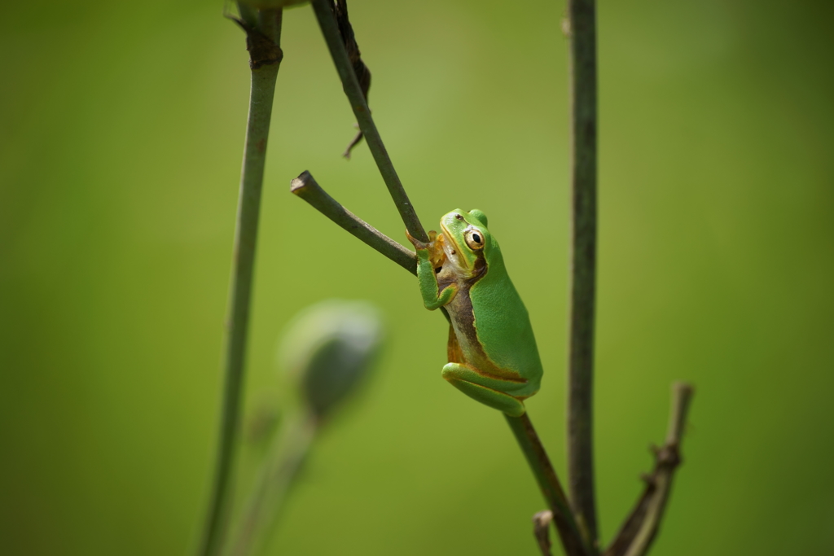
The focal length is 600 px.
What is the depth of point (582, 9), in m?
0.09
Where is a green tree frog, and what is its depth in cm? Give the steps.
Pixel: (479, 313)
Edges: (445, 214), (515, 416)
Apparent size = sqrt((515 - 445)^2 + (416 - 214)^2) = 214 px
Physical size ≈ 3.7 cm
Depth = focal length * physical size / apparent size = 600 * 3.7 / 214 = 10.4 cm
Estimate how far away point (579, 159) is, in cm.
9.5
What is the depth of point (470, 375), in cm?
10.1
